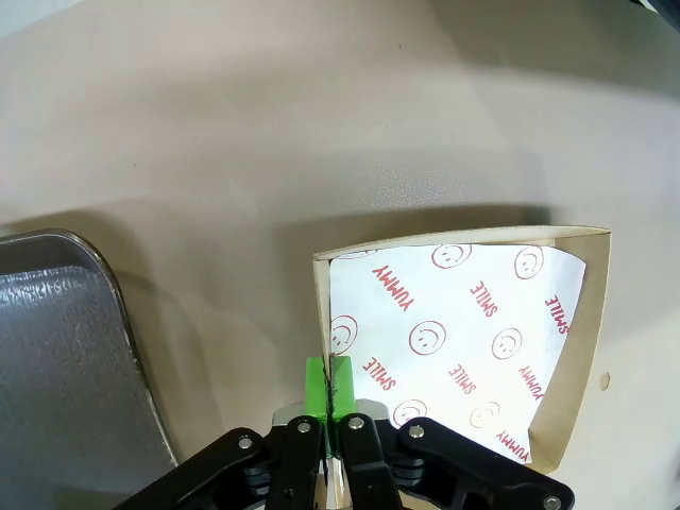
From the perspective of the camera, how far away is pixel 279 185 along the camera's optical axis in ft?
0.50

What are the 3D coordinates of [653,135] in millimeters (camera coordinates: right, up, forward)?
(185, 74, 163)

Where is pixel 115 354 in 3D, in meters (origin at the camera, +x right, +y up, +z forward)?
(-0.105, -0.044, 0.156)

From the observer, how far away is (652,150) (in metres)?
0.17

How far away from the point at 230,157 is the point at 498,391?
167mm

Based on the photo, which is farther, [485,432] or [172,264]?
[485,432]

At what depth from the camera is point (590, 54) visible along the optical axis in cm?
14.9

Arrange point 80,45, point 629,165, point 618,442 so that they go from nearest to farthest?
point 80,45, point 629,165, point 618,442

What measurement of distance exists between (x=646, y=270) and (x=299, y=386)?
0.703 ft

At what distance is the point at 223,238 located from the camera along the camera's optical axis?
154 mm

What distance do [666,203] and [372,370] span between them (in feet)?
0.68

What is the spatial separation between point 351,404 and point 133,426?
12.6cm

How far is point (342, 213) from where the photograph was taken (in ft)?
0.51

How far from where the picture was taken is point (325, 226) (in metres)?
0.16

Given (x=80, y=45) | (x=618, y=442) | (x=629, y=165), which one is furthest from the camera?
(x=618, y=442)

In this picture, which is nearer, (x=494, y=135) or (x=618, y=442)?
(x=494, y=135)

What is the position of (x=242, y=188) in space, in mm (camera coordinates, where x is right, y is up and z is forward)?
(-39, 29, 150)

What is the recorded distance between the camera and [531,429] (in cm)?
18.5

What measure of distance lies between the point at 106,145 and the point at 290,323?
113 mm

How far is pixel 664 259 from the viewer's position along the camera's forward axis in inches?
7.23

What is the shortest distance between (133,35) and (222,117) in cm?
5.9

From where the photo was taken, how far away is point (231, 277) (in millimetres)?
158

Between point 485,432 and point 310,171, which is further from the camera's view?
point 485,432
